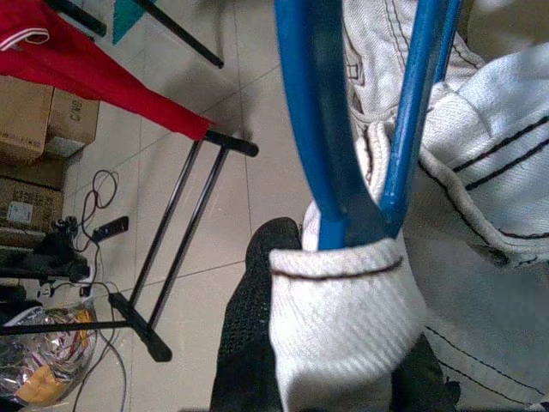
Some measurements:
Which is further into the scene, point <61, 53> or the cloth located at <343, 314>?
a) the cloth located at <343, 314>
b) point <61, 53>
b
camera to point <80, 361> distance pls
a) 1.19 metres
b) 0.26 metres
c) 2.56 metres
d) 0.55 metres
a
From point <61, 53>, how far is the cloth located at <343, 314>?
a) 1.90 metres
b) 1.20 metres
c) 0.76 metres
c
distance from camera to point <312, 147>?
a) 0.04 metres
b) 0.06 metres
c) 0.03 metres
b
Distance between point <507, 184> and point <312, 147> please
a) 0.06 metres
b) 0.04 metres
a
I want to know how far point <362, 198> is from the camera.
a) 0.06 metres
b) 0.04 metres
a
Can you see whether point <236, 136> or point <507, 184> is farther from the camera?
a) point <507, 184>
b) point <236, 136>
b
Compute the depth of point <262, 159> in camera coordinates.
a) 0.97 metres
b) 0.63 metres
a
